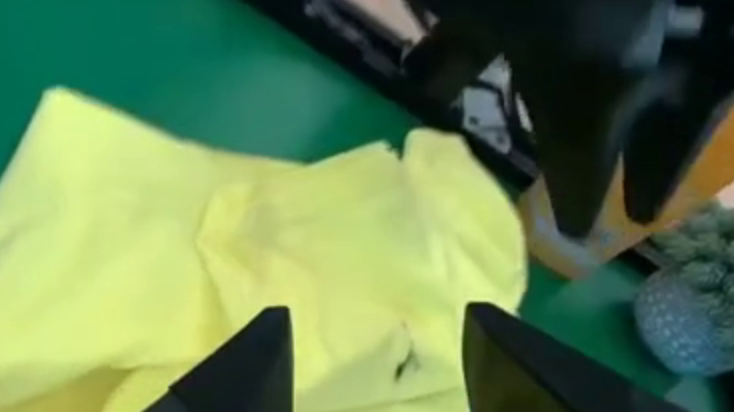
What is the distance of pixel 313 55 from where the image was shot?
513 mm

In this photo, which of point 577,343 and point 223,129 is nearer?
point 223,129

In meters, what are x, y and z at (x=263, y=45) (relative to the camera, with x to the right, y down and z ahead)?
(-0.078, -0.119, 0.481)

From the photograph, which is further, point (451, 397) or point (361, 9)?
point (361, 9)

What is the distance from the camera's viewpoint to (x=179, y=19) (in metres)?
0.441

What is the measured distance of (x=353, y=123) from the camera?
0.491 meters

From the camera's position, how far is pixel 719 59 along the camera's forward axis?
0.254 m

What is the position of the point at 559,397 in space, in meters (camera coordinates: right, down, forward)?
(0.021, 0.021, 0.073)

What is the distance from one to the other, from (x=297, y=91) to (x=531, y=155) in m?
0.229

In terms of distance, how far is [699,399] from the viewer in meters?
0.563

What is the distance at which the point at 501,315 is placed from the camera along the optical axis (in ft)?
0.328

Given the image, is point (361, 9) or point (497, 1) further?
point (361, 9)

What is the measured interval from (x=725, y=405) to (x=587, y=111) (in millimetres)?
475

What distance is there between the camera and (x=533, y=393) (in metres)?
0.079

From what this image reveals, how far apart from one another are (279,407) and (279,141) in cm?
35.3

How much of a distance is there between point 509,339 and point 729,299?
0.472 m

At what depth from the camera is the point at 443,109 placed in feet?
1.784
